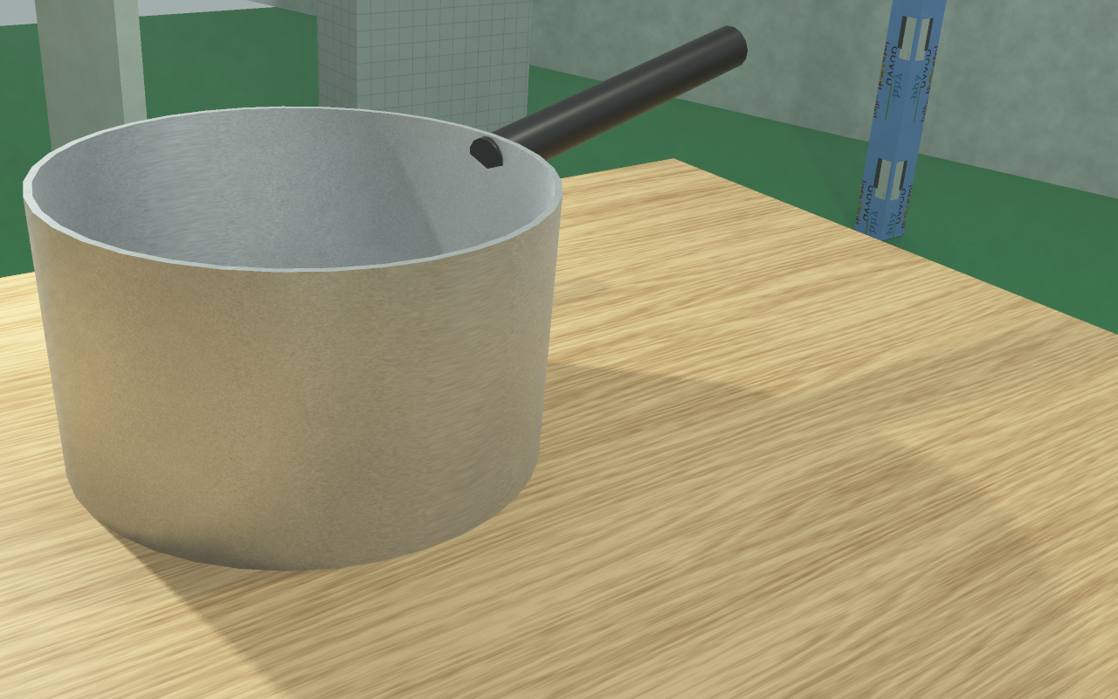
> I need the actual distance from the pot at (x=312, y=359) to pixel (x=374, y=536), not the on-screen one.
7.6 cm.
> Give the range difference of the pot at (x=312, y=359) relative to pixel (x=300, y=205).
-17.7 cm.
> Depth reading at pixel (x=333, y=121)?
57.8 cm.
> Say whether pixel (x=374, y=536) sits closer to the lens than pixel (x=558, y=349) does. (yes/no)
Yes.
